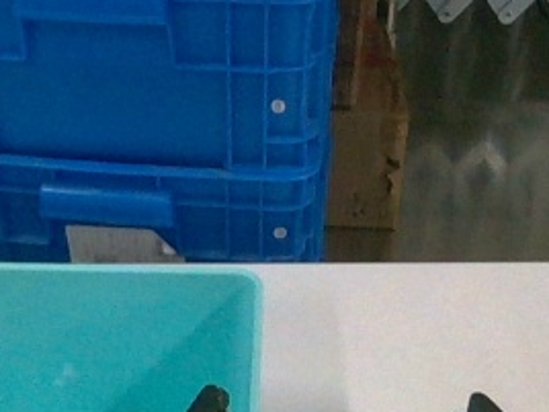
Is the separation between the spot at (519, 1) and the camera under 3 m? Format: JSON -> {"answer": true}
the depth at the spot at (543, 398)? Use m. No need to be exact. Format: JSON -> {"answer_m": 0.49}
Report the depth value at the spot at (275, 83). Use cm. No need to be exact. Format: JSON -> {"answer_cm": 59}
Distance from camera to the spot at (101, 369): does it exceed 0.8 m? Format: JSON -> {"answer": false}
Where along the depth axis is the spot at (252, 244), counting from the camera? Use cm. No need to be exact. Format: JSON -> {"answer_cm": 65}
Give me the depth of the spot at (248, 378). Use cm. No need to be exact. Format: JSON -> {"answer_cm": 35}
